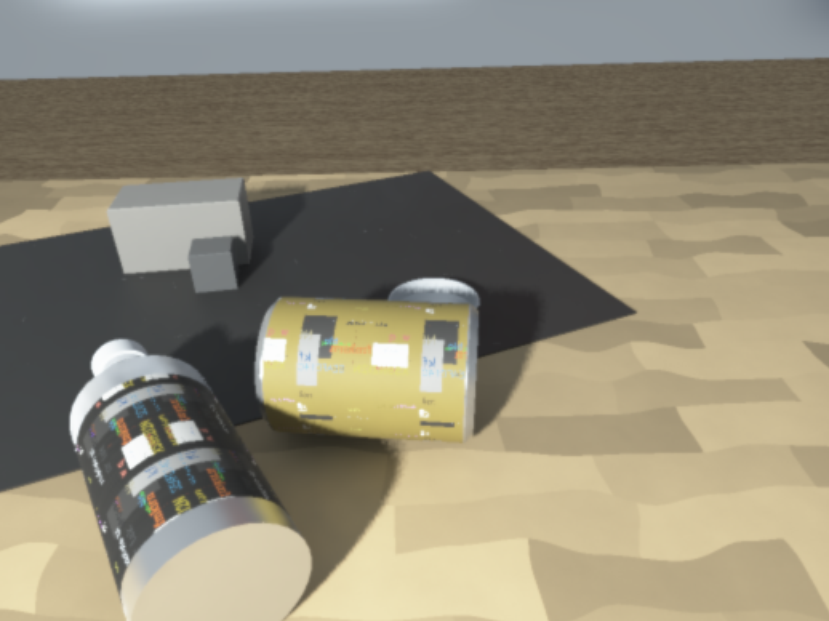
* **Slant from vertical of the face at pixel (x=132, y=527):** 49 deg
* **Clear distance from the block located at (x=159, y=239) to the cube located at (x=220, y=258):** 0.4 in
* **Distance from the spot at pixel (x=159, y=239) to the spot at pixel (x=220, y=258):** 2.6 in
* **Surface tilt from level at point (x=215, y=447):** 30 deg
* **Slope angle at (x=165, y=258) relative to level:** 90 deg
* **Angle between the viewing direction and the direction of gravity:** 59 deg
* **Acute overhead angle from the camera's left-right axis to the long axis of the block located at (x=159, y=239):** 8 deg
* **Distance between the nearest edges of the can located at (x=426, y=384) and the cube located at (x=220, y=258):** 5.3 in
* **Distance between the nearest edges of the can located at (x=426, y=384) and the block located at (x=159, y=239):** 6.8 in
